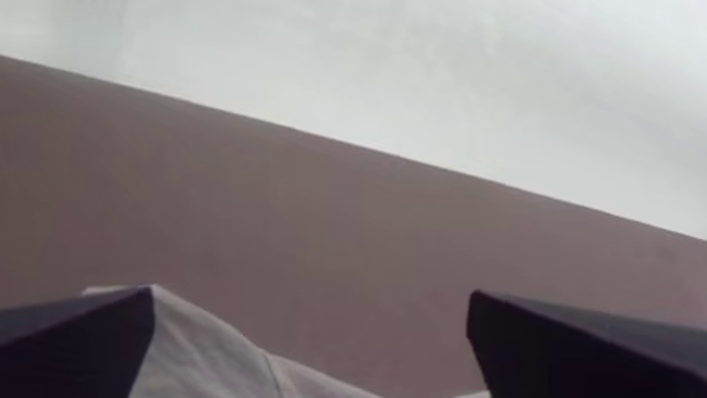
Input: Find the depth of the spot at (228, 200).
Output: 40.1cm
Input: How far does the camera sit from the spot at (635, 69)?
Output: 64.7cm
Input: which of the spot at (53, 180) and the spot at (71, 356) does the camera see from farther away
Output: the spot at (53, 180)
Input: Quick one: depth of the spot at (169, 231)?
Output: 36.2cm
